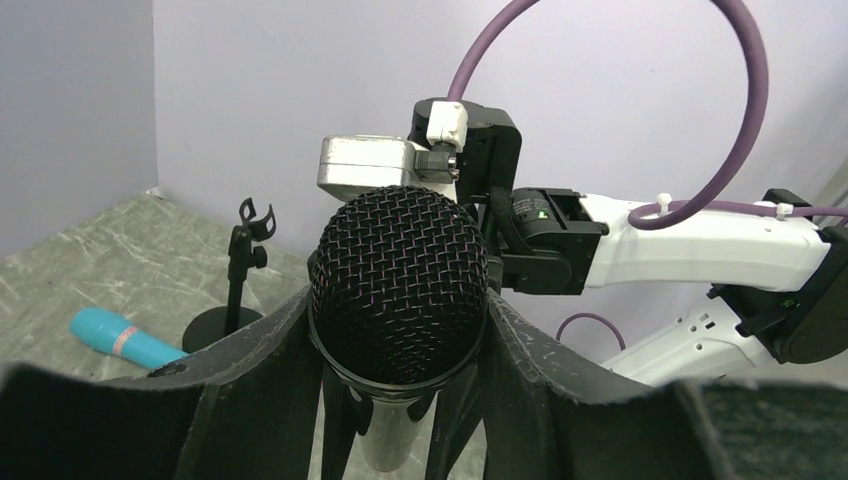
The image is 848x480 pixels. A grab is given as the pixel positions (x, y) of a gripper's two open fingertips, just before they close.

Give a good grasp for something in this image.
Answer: [[106, 370], [139, 322]]

